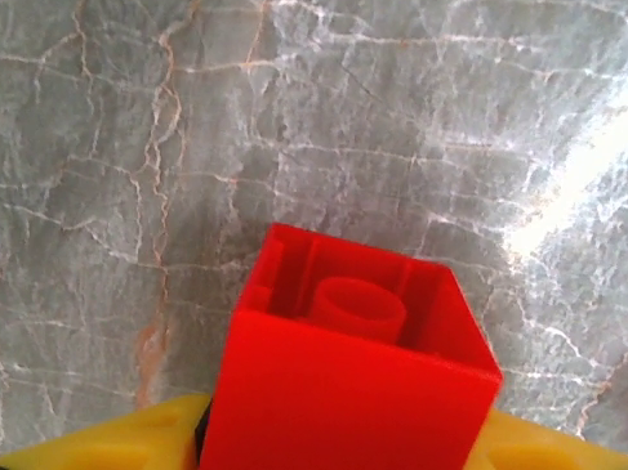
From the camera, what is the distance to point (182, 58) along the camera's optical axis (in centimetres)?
7.7

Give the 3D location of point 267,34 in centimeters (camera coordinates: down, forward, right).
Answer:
(-3.0, 7.6, -0.7)

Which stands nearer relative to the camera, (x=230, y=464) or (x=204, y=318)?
(x=230, y=464)

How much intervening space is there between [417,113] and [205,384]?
0.206 feet

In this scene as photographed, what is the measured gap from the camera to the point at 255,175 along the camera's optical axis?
8.3 cm

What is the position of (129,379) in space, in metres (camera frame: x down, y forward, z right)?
(0.028, 0.098, -0.036)

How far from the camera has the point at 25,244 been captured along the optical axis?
0.293ft

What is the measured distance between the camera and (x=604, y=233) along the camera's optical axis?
0.083 meters

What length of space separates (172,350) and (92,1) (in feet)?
0.199

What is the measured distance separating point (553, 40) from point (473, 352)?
0.047 meters

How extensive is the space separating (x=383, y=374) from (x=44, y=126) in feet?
0.218

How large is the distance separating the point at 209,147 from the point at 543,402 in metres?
0.076

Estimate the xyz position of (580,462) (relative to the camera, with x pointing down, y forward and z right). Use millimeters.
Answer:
(30, 66, 35)

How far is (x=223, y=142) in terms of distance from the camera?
81 mm

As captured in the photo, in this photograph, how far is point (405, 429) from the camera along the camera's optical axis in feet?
0.197

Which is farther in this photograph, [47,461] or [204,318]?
[204,318]

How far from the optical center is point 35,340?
96 mm

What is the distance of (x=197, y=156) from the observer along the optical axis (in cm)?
8.2

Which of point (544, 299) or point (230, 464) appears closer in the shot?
point (230, 464)

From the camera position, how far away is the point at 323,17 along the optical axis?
0.244ft
